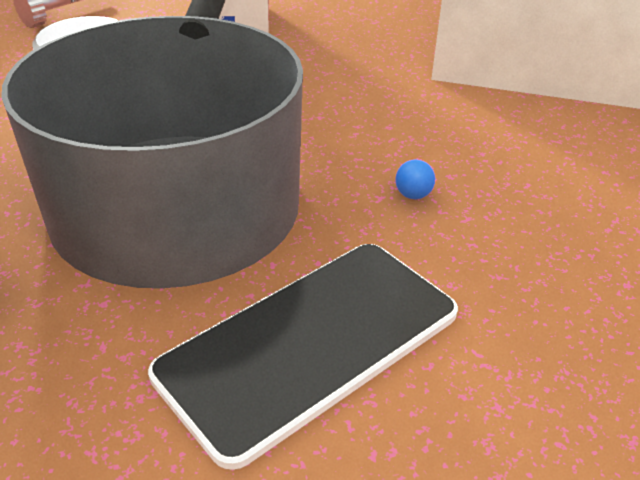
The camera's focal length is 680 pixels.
- The ball — how wide is it in reality?
- A gripper closing on the ball needs an opening of about 2.6 centimetres.
- What distance is there between the phone at [298, 352] and the ball at [415, 179]?
- A string stretched from the phone at [298, 352] to the ball at [415, 179] would measure 15.7 centimetres.
- Order the ball and the phone by distance to the camera: which is closest?
- Between the ball and the phone, the lens is nearest to the phone.
